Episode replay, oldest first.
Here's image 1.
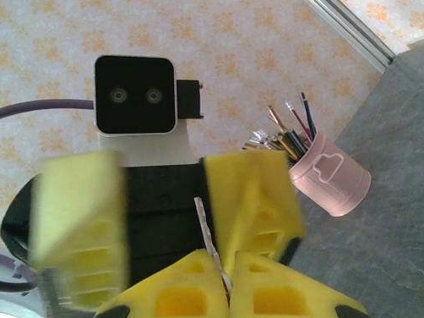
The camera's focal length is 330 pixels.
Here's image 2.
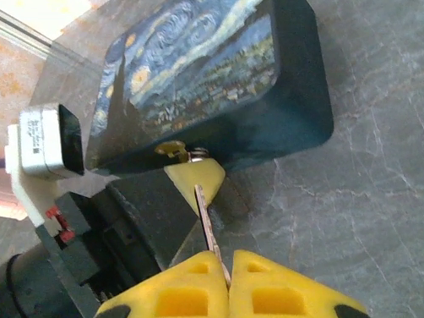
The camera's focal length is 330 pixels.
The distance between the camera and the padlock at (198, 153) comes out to 21.3 cm.
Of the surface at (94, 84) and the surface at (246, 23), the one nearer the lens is the surface at (246, 23).
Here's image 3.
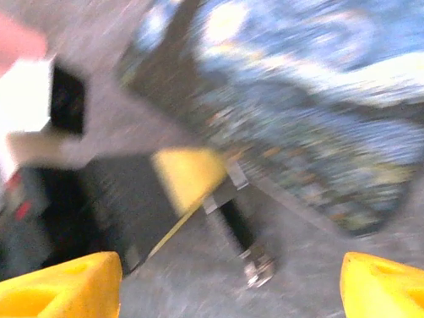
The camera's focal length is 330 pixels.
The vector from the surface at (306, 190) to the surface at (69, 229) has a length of 11.5 cm.
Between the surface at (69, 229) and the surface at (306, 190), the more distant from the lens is the surface at (69, 229).
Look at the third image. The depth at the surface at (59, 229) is 16.1 cm.
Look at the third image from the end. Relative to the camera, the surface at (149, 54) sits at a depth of 70.3 cm.
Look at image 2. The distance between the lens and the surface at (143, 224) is 18.8 cm.
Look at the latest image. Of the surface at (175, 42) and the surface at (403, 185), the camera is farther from the surface at (175, 42).
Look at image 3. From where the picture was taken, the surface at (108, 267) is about 8.8 cm away.
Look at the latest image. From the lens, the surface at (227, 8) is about 17.0 cm away.
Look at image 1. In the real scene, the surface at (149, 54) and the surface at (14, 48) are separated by 26.7 cm, point to point.
